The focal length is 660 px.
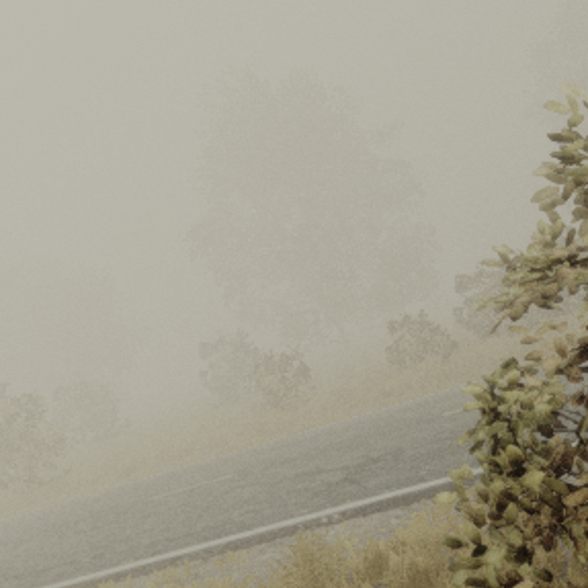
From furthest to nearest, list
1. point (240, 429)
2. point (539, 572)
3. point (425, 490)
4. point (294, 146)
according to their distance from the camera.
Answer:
point (294, 146), point (240, 429), point (425, 490), point (539, 572)

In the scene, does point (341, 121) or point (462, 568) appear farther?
point (341, 121)

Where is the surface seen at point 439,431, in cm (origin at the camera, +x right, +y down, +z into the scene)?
(240, 232, 1100)

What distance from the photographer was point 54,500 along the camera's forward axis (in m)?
17.2

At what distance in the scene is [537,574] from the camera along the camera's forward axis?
13.7 feet

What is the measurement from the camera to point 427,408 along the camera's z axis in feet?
44.0

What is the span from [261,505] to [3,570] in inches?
182

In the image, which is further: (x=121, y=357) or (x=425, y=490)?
(x=121, y=357)

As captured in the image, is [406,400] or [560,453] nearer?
[560,453]

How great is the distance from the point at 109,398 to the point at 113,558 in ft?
70.5

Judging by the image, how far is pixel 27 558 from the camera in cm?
1071

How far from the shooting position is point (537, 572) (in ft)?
13.7

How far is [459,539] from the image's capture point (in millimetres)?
4319

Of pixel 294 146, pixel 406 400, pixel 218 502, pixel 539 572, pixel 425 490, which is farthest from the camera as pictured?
pixel 294 146

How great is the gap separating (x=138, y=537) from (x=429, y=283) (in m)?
30.0

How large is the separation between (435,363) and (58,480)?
12142mm

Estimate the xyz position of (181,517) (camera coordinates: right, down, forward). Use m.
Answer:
(-1.86, 3.67, 10.43)

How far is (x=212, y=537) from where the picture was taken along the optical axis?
29.5 feet

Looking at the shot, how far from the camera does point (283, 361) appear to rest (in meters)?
22.5
